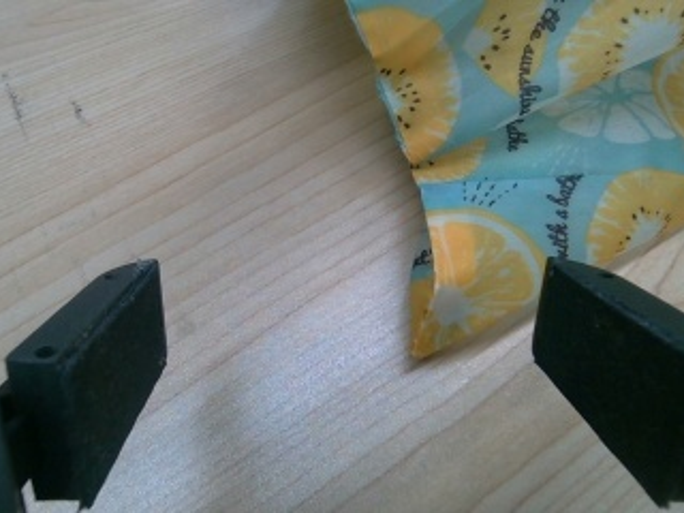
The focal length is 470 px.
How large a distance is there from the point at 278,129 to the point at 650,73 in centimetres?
12.6

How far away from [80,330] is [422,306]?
0.271ft

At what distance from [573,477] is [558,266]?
0.061 meters

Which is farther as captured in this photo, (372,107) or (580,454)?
(372,107)

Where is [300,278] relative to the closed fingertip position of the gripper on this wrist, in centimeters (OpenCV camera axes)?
(-1.2, -0.1, 2.5)

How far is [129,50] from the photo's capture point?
18.5cm

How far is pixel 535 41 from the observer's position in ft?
0.460

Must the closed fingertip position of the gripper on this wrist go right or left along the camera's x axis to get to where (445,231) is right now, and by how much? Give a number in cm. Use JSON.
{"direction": "right", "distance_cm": 2.7}

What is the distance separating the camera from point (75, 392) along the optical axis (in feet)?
0.190

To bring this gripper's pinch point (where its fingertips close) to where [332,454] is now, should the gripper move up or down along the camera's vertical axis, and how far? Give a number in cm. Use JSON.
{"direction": "down", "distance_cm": 4.2}

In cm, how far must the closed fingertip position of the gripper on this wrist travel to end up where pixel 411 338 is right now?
3.1

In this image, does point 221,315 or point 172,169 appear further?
point 172,169

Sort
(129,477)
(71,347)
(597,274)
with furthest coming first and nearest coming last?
(129,477), (597,274), (71,347)

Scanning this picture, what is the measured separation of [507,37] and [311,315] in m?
0.098

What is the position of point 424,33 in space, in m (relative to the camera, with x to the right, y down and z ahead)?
(0.023, -0.062, 0.132)

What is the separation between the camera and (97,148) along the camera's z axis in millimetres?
161

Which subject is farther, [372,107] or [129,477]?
[372,107]

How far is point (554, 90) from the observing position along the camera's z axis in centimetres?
14.5

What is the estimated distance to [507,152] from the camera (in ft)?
0.480

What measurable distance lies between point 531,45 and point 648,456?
11.4 cm

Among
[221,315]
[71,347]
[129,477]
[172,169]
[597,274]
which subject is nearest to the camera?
[71,347]

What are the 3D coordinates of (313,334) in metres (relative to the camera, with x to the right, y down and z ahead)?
(-0.009, 0.022, 0.131)

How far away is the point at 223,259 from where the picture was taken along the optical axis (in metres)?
0.141

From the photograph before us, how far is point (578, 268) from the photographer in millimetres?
89

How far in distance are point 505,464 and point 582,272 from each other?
57 mm

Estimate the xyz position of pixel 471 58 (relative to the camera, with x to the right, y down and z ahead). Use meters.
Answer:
(0.037, -0.058, 0.138)

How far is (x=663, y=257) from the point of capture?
0.479ft
